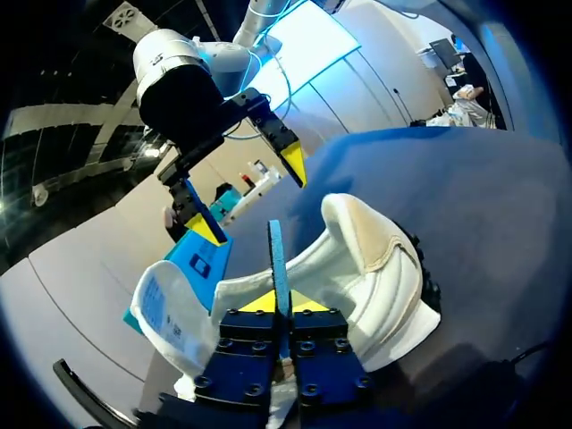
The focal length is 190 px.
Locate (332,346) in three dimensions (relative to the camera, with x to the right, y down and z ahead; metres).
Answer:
(0.020, 0.051, 0.062)

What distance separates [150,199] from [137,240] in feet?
2.09

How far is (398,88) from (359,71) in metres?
0.53

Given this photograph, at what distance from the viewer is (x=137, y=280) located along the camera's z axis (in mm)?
1529

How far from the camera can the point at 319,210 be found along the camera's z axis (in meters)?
0.39

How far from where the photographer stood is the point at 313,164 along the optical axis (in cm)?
73.5

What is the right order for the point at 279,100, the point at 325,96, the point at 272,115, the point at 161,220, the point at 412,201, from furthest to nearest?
the point at 161,220
the point at 325,96
the point at 279,100
the point at 412,201
the point at 272,115

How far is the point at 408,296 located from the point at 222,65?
1.229 ft

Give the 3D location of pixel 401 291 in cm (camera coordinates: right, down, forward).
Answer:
(6.1, 3.8, 7.9)

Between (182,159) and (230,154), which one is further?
(230,154)

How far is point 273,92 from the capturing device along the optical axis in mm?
1464

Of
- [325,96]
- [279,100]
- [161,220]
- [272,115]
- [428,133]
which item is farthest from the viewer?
[161,220]

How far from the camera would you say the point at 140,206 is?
77.28 inches

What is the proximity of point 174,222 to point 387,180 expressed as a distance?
1642 millimetres

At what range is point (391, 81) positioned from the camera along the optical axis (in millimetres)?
1572

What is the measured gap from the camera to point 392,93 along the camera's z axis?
164.8cm

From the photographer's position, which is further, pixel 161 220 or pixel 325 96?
pixel 161 220

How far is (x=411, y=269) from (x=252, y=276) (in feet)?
0.36

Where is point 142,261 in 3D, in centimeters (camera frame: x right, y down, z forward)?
(-164.7, 49.3, 170.3)

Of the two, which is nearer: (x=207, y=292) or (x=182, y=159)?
(x=182, y=159)

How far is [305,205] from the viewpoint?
467mm

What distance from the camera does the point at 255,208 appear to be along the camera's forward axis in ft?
2.67

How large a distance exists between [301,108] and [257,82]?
1.958 feet
